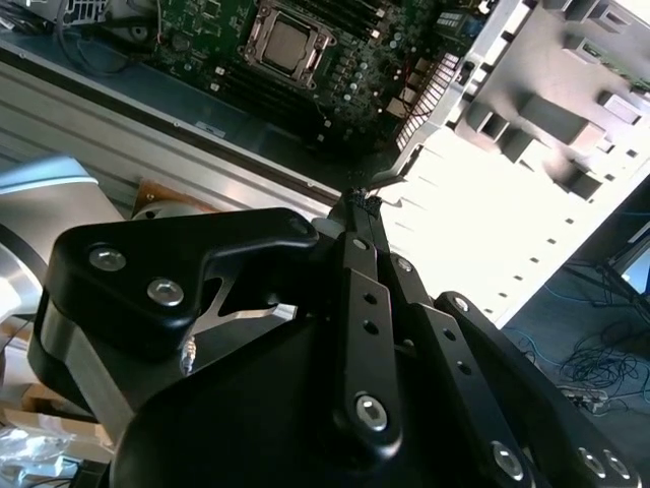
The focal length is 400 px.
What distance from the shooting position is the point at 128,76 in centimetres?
42.3

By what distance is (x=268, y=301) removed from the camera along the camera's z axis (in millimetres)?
116

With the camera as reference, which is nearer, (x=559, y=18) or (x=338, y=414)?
(x=338, y=414)

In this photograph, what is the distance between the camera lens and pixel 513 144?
53.3 centimetres

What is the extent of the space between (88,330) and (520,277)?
70.3 centimetres

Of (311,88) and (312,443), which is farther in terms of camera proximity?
(311,88)

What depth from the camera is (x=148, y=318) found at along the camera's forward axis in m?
0.071

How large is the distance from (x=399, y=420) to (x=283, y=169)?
1.140ft

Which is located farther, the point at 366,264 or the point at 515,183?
the point at 515,183

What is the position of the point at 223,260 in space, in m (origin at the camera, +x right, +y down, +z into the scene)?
(-0.024, 0.004, 0.095)

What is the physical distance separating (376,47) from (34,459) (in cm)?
127.0

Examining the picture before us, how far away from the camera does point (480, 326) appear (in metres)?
0.108

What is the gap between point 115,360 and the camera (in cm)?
7.2

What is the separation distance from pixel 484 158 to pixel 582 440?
21.00 inches

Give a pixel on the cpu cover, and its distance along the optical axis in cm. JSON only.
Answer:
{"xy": [259, 38], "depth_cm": 46.2}

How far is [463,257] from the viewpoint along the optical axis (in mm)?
651

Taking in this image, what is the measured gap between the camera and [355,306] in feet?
0.293

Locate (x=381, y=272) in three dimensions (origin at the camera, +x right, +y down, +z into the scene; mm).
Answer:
(18, 10, 126)
